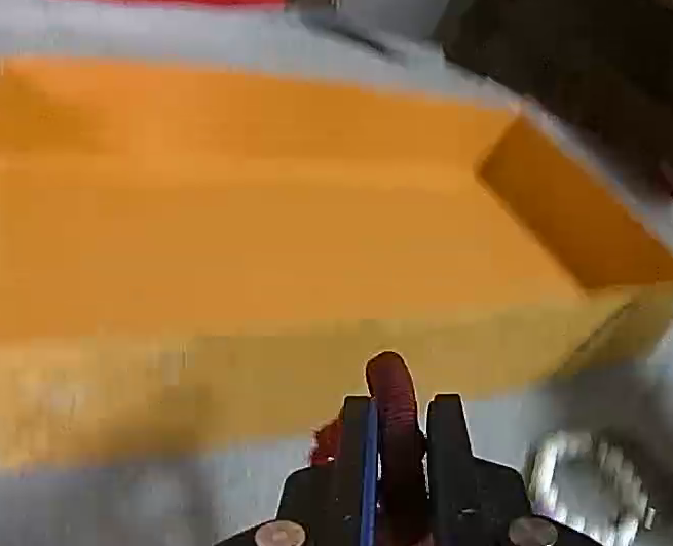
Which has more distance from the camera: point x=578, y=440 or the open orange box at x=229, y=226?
The open orange box at x=229, y=226 is deeper.
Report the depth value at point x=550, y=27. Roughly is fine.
I'd estimate 1.03m.
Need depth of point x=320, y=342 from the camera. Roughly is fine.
Depth: 0.21m.
